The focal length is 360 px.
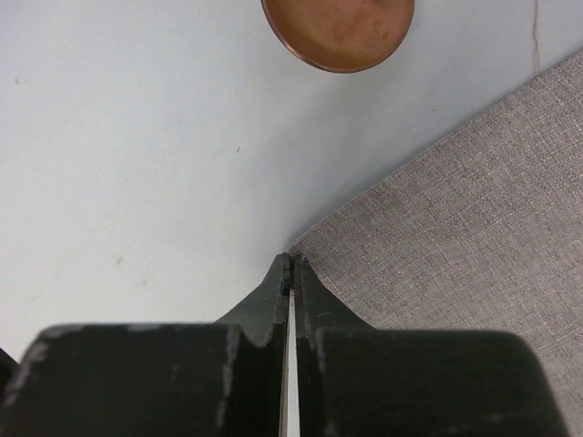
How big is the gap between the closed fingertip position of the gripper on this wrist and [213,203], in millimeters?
43

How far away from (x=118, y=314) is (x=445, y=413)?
7.25 inches

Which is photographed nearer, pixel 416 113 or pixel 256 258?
pixel 416 113

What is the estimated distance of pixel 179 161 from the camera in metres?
0.156

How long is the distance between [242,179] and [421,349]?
0.128 m

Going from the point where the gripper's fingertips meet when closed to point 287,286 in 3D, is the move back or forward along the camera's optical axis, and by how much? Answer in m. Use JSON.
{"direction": "back", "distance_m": 0.037}

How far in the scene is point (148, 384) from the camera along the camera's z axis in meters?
0.033

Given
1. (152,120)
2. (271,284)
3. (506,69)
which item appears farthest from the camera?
(152,120)

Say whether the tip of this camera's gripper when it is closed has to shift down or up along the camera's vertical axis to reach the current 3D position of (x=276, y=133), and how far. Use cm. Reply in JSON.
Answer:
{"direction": "up", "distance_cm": 5.2}

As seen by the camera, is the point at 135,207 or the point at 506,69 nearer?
the point at 506,69

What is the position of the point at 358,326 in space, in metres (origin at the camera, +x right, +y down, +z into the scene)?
(0.015, 0.024, 0.081)

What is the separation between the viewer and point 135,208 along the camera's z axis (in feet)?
0.540

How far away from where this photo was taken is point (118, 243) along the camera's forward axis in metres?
0.171

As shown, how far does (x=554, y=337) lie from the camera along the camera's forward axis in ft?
0.507

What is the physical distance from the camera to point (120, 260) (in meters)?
0.173

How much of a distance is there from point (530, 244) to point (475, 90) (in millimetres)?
66

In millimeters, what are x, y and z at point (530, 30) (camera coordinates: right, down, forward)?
(83, -66, 126)

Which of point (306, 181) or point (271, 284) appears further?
point (306, 181)

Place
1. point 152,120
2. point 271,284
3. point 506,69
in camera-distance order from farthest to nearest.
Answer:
1. point 152,120
2. point 506,69
3. point 271,284

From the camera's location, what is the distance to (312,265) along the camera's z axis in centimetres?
15.7

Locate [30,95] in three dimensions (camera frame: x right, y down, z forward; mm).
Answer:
(-114, -54, 156)

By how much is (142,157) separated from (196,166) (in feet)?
0.080

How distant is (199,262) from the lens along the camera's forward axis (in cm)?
16.8

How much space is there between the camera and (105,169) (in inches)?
6.34

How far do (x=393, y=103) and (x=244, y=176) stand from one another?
67 mm

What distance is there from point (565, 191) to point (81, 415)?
0.543 feet

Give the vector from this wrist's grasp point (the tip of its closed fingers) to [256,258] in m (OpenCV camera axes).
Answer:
(-0.016, 0.000, 0.014)
